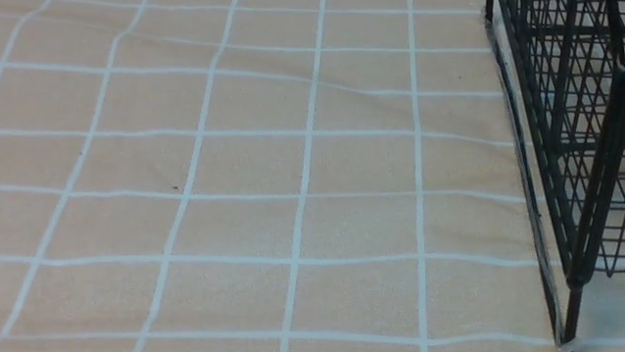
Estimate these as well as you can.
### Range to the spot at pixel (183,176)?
Somewhere near 37.6 cm.

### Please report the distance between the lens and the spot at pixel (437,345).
I'd estimate 29.7 cm.

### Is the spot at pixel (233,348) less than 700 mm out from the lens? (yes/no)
Yes.

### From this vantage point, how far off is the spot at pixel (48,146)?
Depth: 39.5 cm.

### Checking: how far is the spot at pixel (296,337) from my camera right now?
Estimated at 30.3 cm.

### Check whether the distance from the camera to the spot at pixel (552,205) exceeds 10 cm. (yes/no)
Yes.

